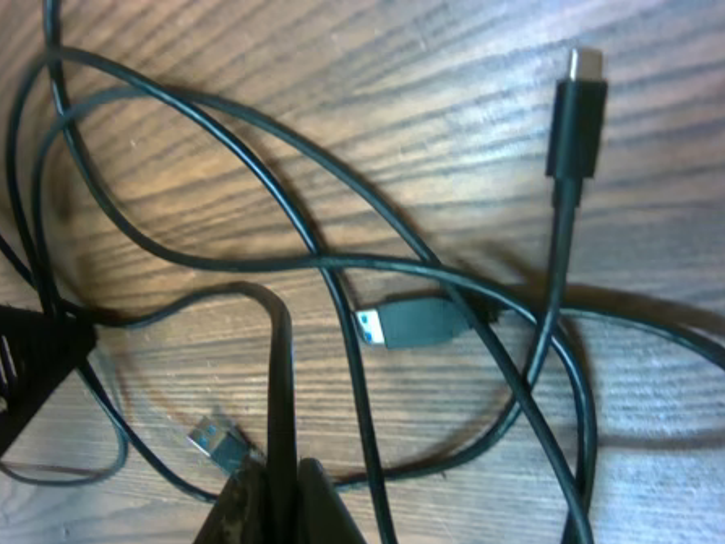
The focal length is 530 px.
Input: Find a dark plug. Give the pixel, then the depth in inches.
Output: x=411, y=322, 7 inches
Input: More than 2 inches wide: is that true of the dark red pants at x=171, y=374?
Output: not found
Input: Point to a silvery USB plug.
Output: x=213, y=437
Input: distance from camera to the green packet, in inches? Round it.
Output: not in the image
Input: Find the black USB-C plug. Give the pixel, then the depth in inches.
Output: x=576, y=114, 5 inches
